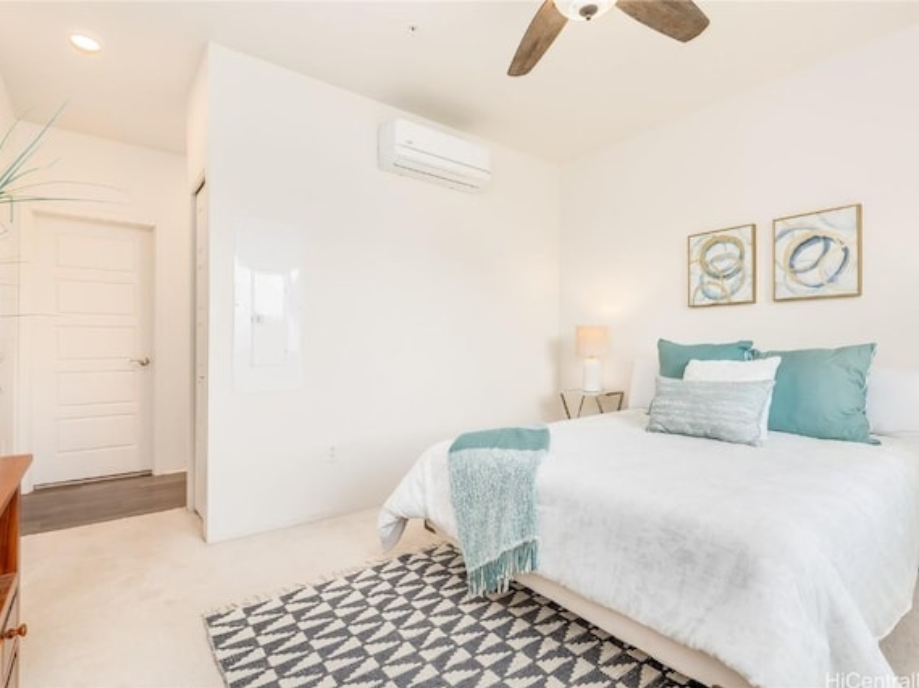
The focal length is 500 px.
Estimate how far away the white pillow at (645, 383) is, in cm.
334.4
